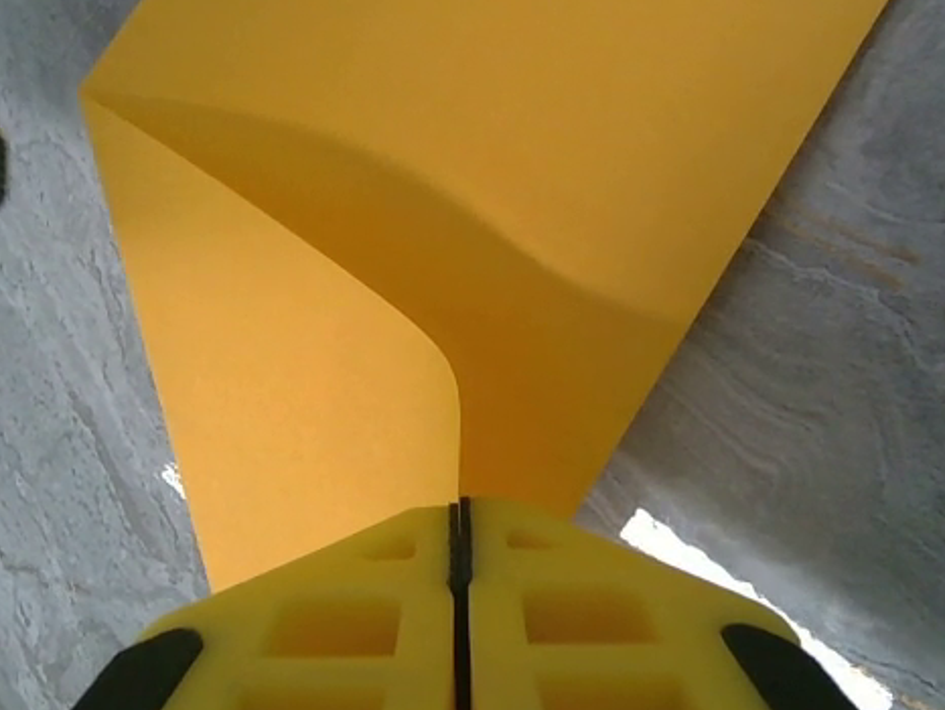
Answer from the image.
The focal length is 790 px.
Aligning the fingers with the paper at x=572, y=59, as seen in the wrist camera, takes a vertical move of 47 millimetres up.
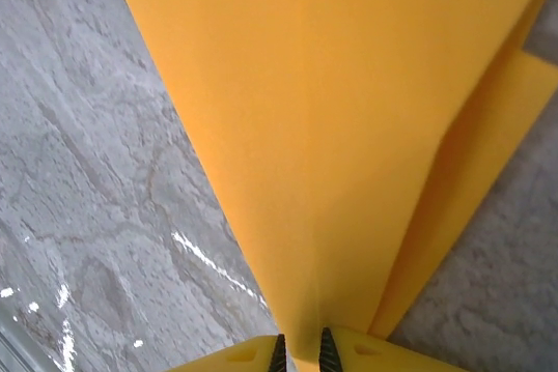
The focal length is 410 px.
Aligning the fingers with the paper at x=341, y=125, as seen in the wrist camera, takes a vertical move of 52 millimetres up.
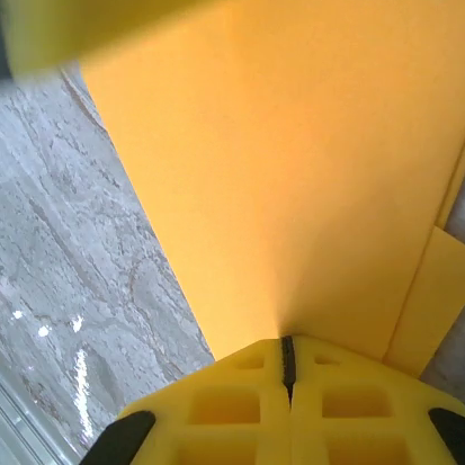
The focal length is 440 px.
Aligning the fingers with the paper at x=309, y=150, as seen in the wrist camera, takes a vertical move of 46 millimetres up.
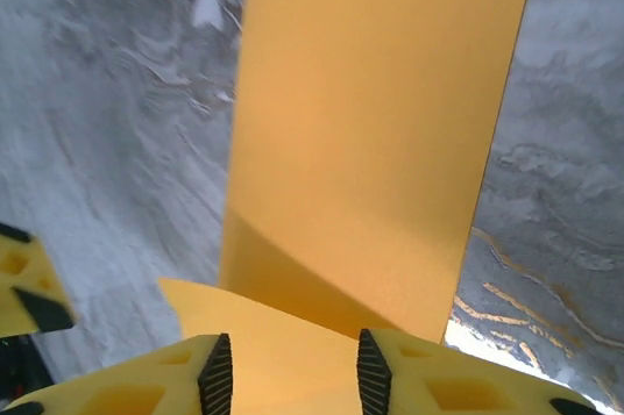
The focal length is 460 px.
Aligning the fingers with the paper at x=376, y=123, as seen in the wrist camera, takes a vertical move of 32 millimetres up.
